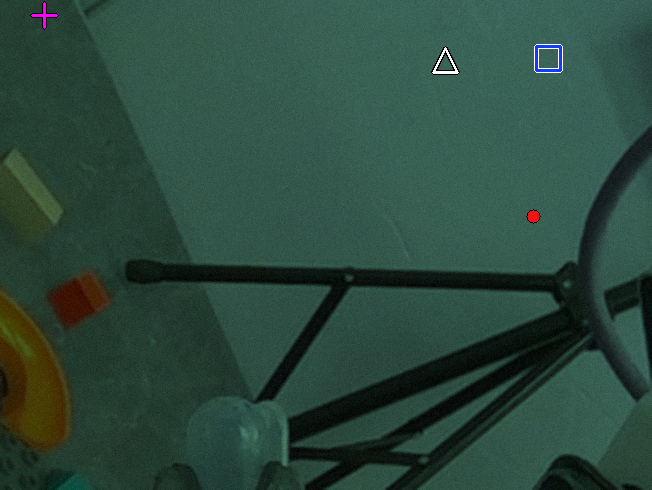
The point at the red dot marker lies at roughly 85.9 centimeters from the camera.
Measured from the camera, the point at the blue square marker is 87.7 centimeters away.
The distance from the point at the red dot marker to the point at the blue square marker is 12.9 centimeters.
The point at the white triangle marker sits 90.2 centimeters from the camera.
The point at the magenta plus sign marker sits 86.7 centimeters from the camera.
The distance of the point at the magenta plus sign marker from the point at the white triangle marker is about 33.7 centimeters.
